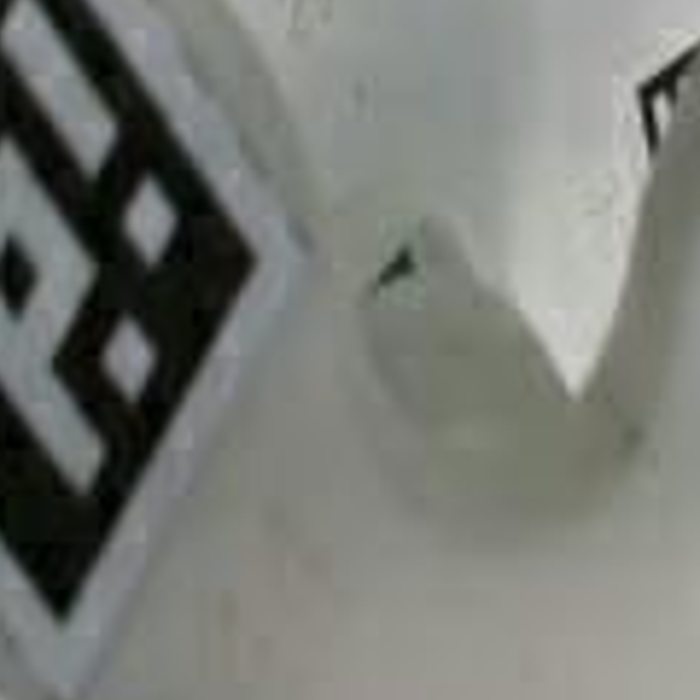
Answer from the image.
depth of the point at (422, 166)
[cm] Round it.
14 cm
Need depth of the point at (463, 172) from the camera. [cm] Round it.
14 cm
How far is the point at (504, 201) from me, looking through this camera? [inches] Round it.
6 in
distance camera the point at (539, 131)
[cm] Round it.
14 cm
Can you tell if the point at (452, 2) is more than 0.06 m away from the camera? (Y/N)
Y
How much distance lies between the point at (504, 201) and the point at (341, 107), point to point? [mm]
27 mm
